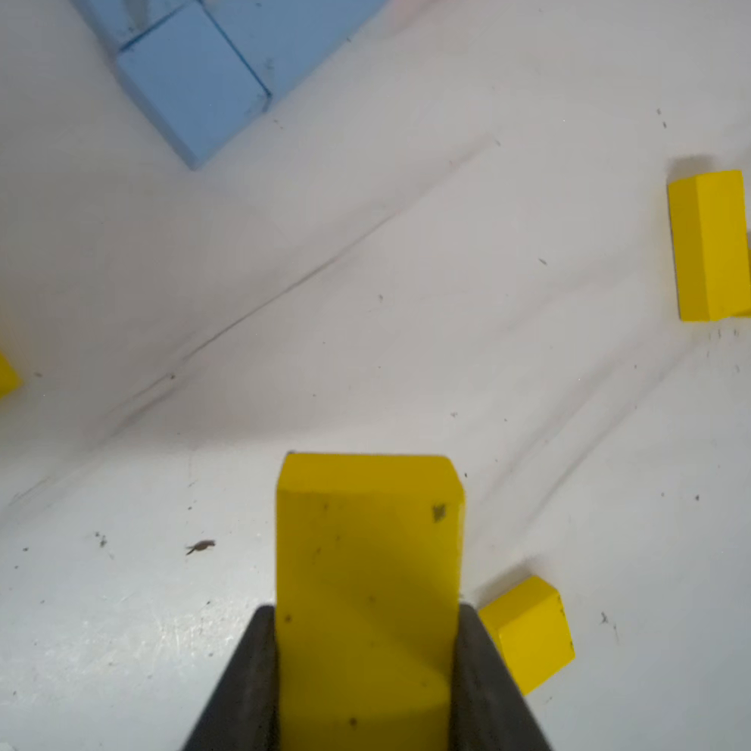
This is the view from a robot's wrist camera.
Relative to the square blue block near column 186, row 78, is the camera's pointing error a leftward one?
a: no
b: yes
a: no
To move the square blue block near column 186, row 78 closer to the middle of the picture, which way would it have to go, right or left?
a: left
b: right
b: right
